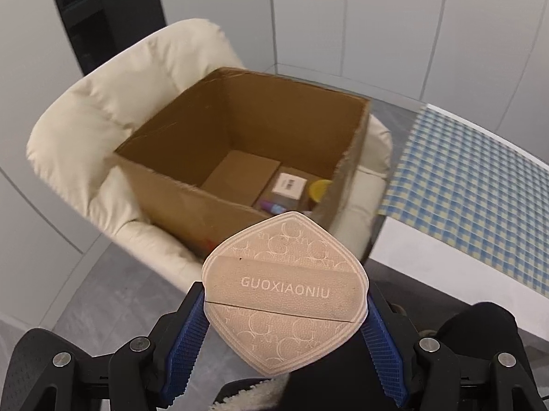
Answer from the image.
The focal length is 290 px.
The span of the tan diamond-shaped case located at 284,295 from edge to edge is 6 cm.
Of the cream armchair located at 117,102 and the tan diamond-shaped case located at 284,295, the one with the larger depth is the cream armchair.
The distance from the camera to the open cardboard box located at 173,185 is 32 cm.
